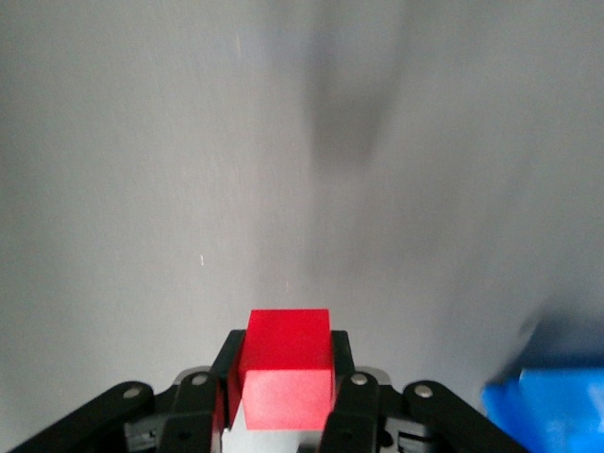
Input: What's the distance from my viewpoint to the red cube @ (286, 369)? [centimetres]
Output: Maybe 12.3 cm.
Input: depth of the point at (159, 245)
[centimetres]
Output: It's roughly 27.1 cm from the lens.
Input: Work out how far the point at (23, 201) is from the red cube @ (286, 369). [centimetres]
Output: 23.4 cm or so.
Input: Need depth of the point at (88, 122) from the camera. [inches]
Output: Roughly 8.7 in.
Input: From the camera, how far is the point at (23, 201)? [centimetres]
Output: Close to 24.8 cm.
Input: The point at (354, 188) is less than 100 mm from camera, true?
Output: no
